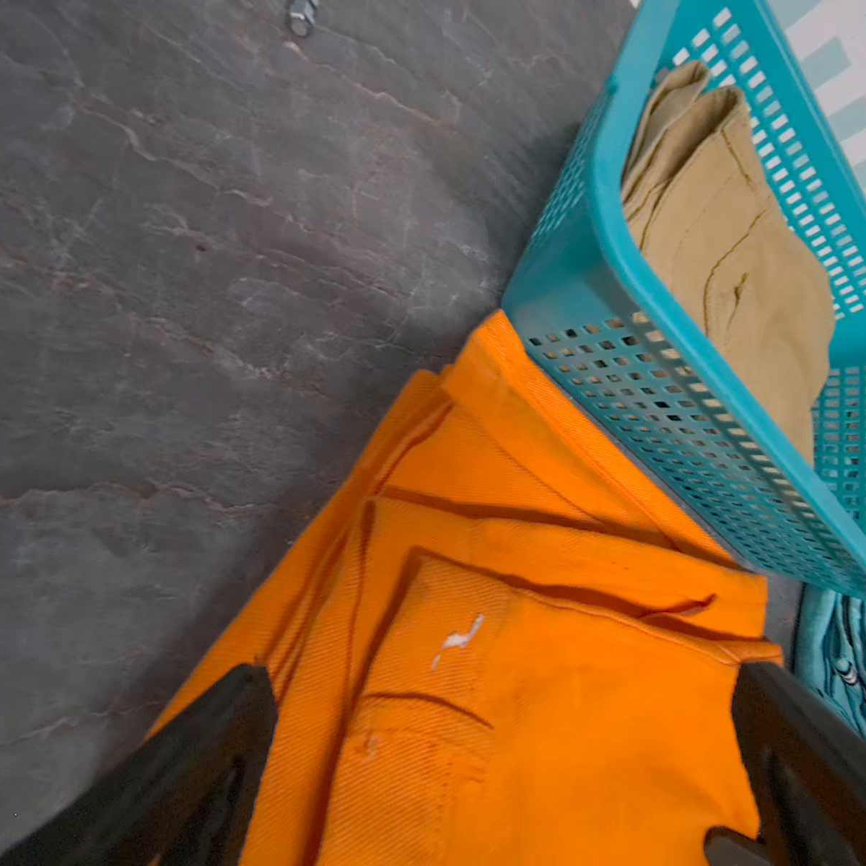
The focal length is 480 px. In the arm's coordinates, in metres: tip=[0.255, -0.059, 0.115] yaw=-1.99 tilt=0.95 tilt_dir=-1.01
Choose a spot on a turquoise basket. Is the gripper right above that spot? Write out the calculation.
Turquoise basket: at (838, 525)
Spot straight below the gripper: (327, 643)
Gap right in the picture ~ 0.199 m
Gap up in the picture ~ 0.040 m
Picture right, in the arm's axes = (cos(yaw), sin(yaw)) = (cos(-1.99), sin(-1.99)) = (-0.407, -0.913)
Picture up, in the arm's axes = (-sin(yaw), cos(yaw)) = (0.913, -0.407)
Move = gap right * picture right + gap up * picture up = 0.199 * (-0.407, -0.913) + 0.040 * (0.913, -0.407) = (-0.044, -0.198) m
Goal = tip + move = (0.255, -0.059) + (-0.044, -0.198) = (0.211, -0.257) m
Distance to move = sqrt((-0.044)**2 + (-0.198)**2) = 0.203 m
Lined up (within 0.02 m)? 0.203 >= 0.02, so no
